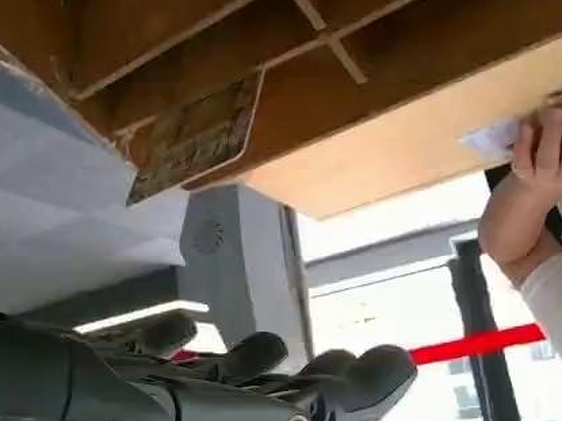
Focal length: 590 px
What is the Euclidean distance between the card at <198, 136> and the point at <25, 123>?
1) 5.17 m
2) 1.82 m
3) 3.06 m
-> 2
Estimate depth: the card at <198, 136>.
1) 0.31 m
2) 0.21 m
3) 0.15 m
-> 2
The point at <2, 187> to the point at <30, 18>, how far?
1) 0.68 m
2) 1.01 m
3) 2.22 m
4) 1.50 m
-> 3
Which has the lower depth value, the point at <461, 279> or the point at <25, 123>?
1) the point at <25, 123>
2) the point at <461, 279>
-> 1
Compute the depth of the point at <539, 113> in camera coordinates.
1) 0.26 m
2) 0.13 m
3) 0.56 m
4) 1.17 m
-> 3
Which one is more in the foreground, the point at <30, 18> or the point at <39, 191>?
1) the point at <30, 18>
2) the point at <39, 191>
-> 1
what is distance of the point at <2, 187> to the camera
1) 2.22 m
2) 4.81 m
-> 1
